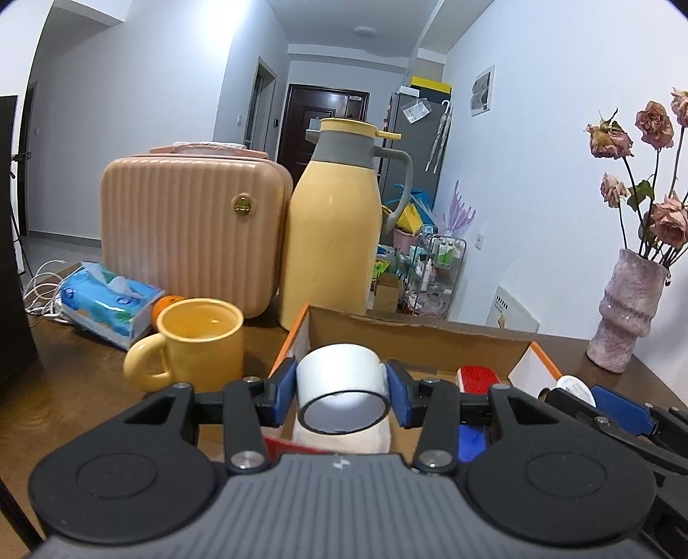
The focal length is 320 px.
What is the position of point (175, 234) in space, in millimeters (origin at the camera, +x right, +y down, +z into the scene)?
(-234, -73, 404)

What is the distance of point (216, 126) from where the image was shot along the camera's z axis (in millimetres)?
2255

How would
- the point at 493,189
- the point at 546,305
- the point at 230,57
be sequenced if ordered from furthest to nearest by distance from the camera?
the point at 230,57
the point at 493,189
the point at 546,305

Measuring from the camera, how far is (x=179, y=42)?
6.267ft

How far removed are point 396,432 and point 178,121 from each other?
2.82m

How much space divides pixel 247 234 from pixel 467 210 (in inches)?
76.18

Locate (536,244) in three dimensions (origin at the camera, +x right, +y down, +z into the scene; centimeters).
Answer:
(81.6, -17.9, 117.5)

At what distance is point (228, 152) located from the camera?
1.420 ft

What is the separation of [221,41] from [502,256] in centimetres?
264.1

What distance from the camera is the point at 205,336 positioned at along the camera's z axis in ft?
1.18

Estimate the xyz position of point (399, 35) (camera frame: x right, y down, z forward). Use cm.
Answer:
(64.8, -290.1, 282.2)

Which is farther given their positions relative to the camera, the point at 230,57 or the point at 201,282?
the point at 230,57

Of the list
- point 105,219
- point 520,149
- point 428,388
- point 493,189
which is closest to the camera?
point 428,388

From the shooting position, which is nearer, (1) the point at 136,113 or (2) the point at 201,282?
(2) the point at 201,282

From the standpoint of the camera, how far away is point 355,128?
15.12 inches

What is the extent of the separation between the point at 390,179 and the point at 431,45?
5.627 ft

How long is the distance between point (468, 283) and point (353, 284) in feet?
5.23

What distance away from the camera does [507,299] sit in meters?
1.34

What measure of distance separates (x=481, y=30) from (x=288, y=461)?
2.85m

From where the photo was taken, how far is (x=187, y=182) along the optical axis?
0.38m

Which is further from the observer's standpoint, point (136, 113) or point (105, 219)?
point (136, 113)

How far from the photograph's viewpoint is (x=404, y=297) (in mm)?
2283

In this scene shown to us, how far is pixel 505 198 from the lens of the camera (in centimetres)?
148.8
